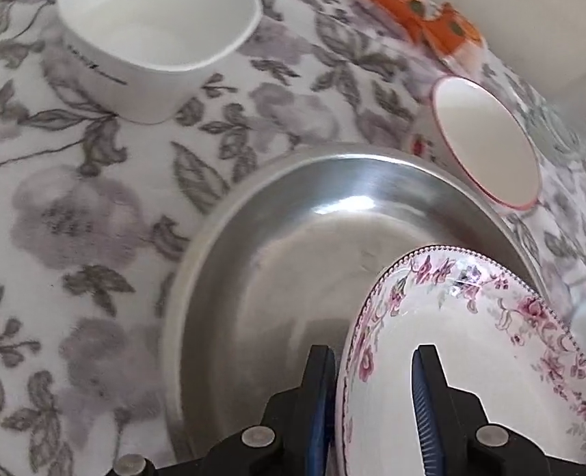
<question>Pick the farther one: the spot at (465, 210) or the steel pan at (289, 273).</question>
<answer>the spot at (465, 210)</answer>
<question>Estimate the camera's range to the spot at (210, 475). A rough figure will do.</question>
<answer>7 cm</answer>
<question>Find the depth of the spot at (500, 354). A rough figure will do.</question>
<answer>18 cm</answer>
<question>Which sits in front relative to the camera, the spot at (578, 449) or the spot at (487, 254)?</question>
<answer>the spot at (578, 449)</answer>
